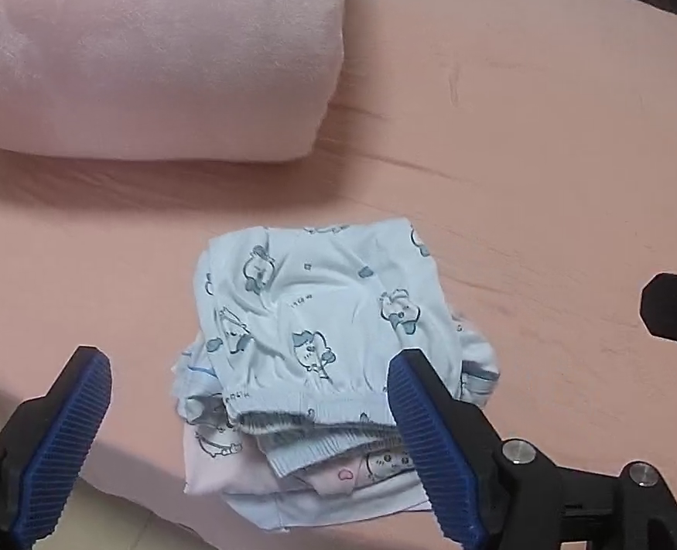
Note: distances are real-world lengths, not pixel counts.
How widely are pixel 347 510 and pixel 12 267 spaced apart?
18.63 inches

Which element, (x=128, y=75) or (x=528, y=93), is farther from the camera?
(x=528, y=93)

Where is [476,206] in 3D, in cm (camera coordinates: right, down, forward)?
(17.2, -8.0, 56.2)

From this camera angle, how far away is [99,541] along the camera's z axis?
0.721m

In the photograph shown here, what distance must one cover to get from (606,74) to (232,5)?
2.492ft

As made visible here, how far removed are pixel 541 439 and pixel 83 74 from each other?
0.588m

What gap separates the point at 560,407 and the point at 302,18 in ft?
1.461

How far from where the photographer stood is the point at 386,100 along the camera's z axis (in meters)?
0.692

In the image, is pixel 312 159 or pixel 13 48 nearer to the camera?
pixel 13 48

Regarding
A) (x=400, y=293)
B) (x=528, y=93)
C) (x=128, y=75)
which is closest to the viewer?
(x=400, y=293)

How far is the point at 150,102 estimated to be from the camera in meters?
0.460

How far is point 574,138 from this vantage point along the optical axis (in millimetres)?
651

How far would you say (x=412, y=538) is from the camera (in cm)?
33.9

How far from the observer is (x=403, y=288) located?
34.7cm

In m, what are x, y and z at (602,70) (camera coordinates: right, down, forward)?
(0.554, -0.381, 0.788)

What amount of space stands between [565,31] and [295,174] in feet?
2.562

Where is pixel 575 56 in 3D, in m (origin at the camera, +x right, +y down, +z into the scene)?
(0.509, -0.420, 0.815)

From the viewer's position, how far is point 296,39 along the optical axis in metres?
0.414

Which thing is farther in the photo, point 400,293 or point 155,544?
point 155,544

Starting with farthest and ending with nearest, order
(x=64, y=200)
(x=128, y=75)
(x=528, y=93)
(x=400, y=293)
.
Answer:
(x=528, y=93) > (x=64, y=200) > (x=128, y=75) > (x=400, y=293)

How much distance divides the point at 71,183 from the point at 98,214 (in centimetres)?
9.0

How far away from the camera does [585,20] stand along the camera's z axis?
0.942m

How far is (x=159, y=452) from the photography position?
1.235 feet
